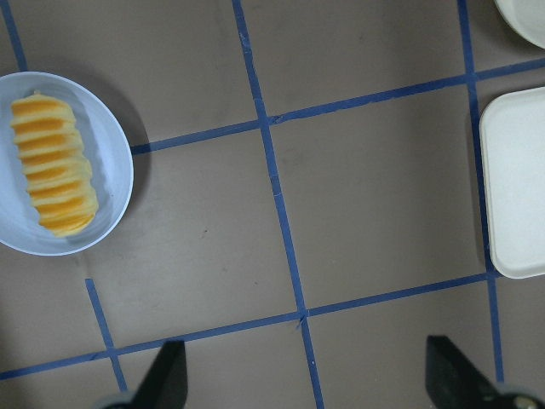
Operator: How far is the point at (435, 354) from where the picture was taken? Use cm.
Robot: It's about 13.6 centimeters away.
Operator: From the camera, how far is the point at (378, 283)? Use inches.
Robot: Close to 19.4 inches.
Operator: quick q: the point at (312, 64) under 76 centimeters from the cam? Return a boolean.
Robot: true
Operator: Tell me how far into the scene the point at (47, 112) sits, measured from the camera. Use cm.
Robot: Looks like 40.5 centimeters.
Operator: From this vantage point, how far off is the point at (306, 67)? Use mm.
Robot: It's roughly 439 millimeters from the lens.
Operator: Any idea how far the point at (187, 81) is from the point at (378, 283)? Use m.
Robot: They're about 0.331 meters apart.
